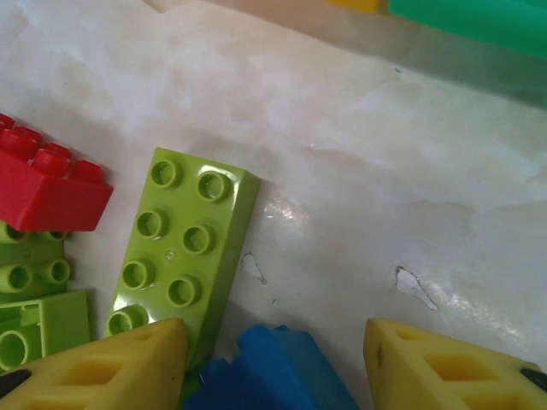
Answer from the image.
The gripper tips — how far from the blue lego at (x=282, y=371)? My estimate: 1.0cm.
